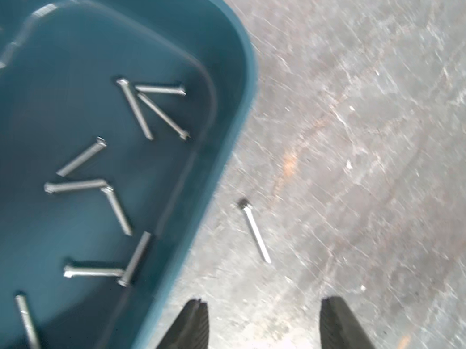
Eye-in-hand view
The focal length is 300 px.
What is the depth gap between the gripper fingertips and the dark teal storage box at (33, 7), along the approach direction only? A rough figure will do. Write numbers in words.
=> Fifteen centimetres.
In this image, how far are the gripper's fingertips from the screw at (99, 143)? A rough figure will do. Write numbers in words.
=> Sixteen centimetres.
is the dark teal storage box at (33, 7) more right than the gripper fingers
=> Nope.
